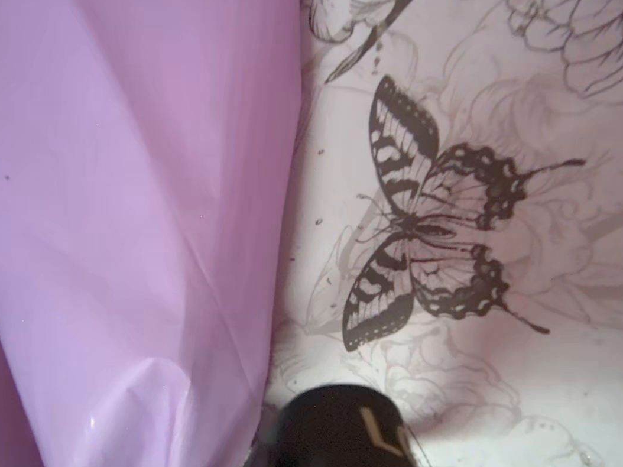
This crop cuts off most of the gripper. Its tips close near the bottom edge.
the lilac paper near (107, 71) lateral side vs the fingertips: left
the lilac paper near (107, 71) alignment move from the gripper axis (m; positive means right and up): (-0.06, 0.08)
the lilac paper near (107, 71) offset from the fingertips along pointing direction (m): 0.07
